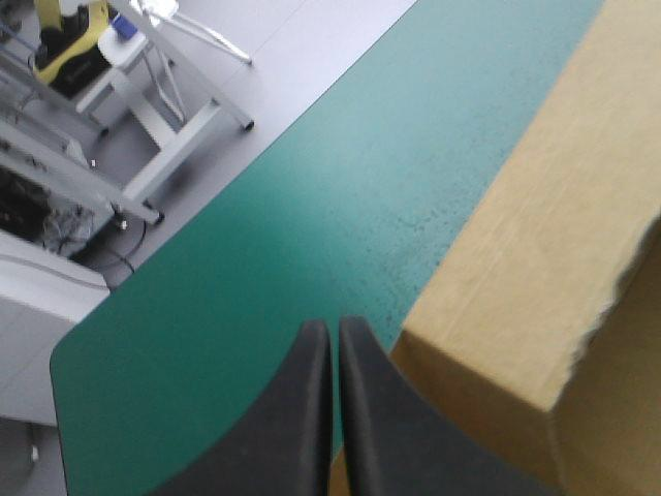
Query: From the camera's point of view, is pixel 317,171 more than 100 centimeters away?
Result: no
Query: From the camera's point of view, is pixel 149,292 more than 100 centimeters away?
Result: no
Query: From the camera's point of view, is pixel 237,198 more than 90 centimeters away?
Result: no
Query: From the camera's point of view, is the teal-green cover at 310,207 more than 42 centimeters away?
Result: yes
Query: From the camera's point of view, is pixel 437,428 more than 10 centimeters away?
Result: no
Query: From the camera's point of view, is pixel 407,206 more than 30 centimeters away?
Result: yes
